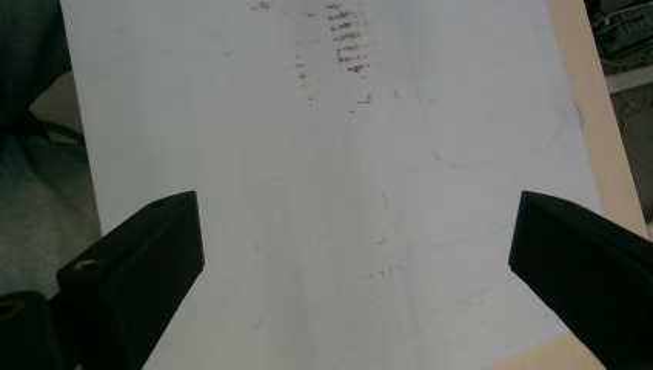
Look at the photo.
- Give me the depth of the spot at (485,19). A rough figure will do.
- approximately 0.37 m
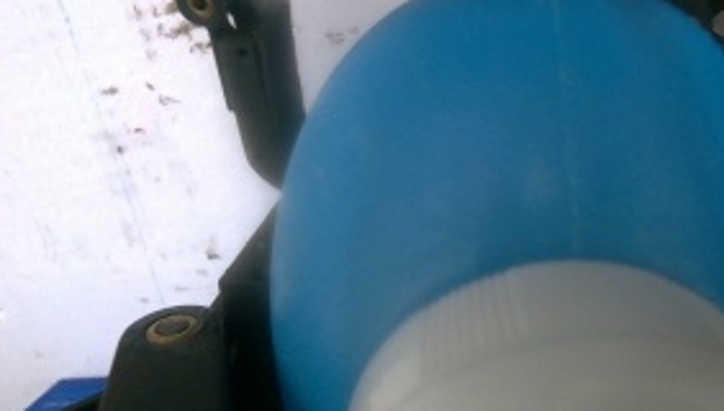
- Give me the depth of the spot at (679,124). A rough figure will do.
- approximately 0.07 m
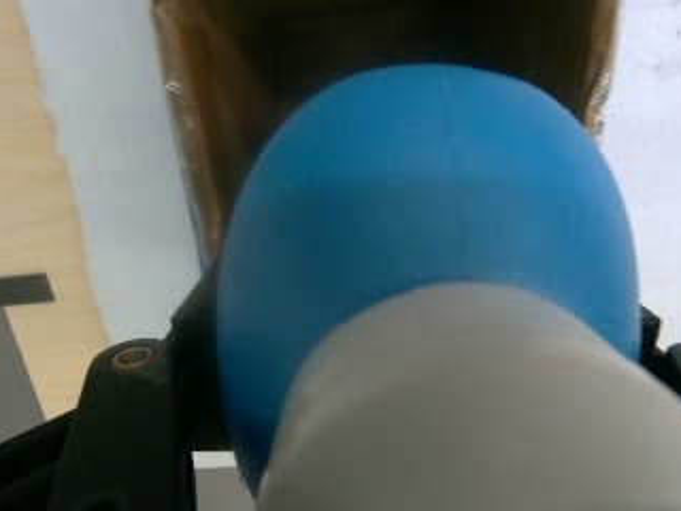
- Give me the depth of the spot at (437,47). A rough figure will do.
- approximately 0.25 m
